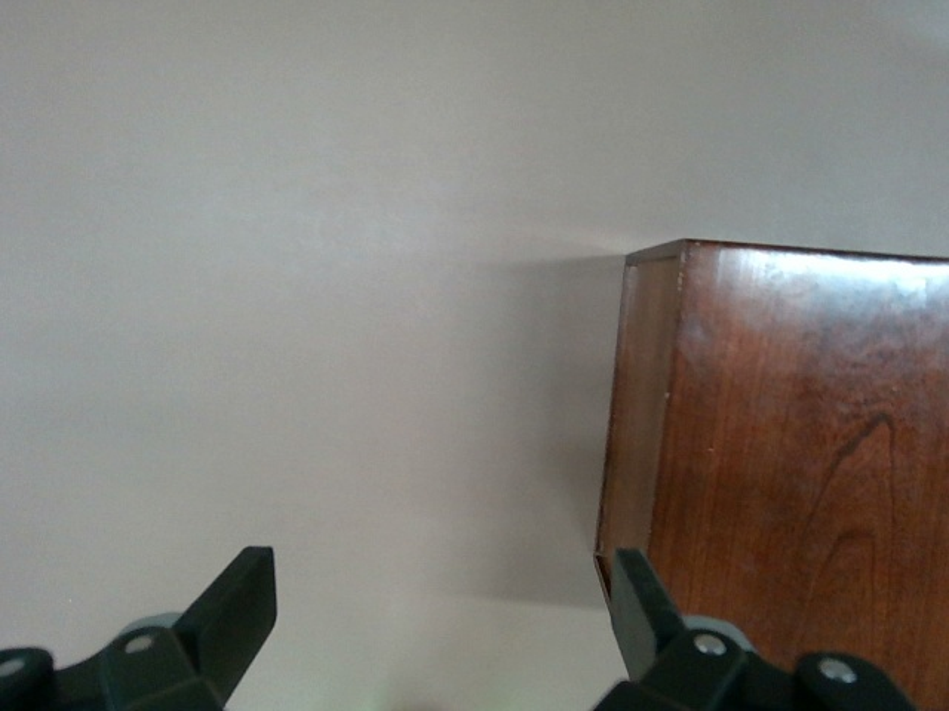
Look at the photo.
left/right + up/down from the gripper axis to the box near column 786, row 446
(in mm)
Move 236 millimetres to the right and 22 millimetres down.
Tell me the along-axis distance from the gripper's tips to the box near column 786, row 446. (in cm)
Approx. 25.5 centimetres.
